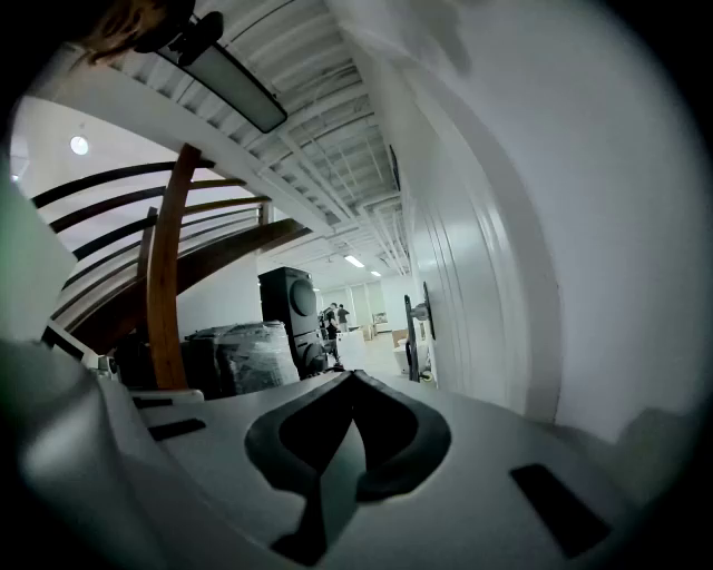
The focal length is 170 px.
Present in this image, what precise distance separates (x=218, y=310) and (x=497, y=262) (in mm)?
3222

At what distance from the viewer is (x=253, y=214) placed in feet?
9.689

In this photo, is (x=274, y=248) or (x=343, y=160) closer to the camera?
(x=343, y=160)

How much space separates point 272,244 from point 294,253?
83.4cm

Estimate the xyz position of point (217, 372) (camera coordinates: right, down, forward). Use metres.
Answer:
(-0.872, 0.538, 0.826)

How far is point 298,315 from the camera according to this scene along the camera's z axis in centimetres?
191.3

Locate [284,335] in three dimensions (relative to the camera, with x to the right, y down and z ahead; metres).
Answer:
(-0.639, 0.435, 1.427)

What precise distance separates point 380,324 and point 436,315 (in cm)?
500.3

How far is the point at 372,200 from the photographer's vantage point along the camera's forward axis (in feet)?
5.840

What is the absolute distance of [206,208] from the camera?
88.1cm

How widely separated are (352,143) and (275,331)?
72.06 inches

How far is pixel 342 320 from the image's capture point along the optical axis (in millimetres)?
5098

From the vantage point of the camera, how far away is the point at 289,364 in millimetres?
1344

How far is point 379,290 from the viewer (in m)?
5.707

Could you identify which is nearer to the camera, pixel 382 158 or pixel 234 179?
pixel 234 179

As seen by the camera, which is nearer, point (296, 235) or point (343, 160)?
point (343, 160)

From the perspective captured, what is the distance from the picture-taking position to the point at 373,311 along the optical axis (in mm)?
5659
